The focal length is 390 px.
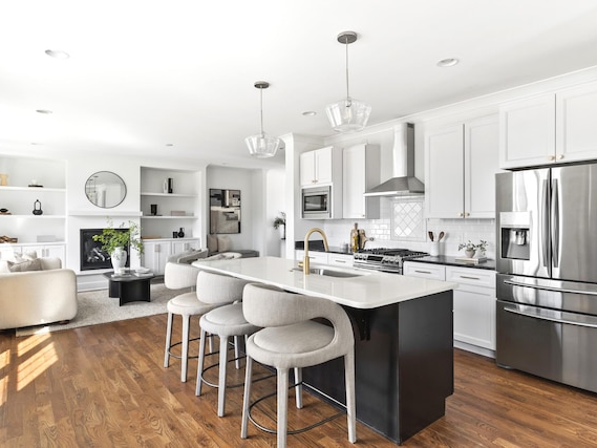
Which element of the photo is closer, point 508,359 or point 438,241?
point 508,359

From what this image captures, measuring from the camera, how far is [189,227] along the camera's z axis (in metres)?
8.87

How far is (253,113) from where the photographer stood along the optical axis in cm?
464

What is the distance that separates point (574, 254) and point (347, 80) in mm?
2241

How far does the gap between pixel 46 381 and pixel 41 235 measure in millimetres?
5072

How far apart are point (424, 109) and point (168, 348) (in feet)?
12.0

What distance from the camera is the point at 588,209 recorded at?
9.42 ft

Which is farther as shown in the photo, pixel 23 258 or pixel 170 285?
pixel 23 258

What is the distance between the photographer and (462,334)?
3.81 m

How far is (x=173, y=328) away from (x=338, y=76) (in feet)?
11.0

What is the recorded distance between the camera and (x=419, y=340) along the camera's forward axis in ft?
7.62

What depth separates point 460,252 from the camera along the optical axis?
4.34 meters

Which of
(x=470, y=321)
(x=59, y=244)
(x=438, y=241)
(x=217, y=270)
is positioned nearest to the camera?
(x=217, y=270)

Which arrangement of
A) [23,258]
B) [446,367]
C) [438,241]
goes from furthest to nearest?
[23,258] → [438,241] → [446,367]

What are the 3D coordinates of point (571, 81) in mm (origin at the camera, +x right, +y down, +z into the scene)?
(2360, -1234, 3348)

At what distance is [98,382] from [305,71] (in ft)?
10.0

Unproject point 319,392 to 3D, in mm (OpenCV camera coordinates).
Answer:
(150, 1198, 2772)

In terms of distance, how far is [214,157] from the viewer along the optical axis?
801 cm

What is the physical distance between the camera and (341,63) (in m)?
3.13

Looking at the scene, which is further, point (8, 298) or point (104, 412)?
point (8, 298)

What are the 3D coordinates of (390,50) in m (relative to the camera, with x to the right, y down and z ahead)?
(0.69, -1.29, 2.91)

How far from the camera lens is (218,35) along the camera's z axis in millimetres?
2651

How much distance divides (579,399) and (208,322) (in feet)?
8.91
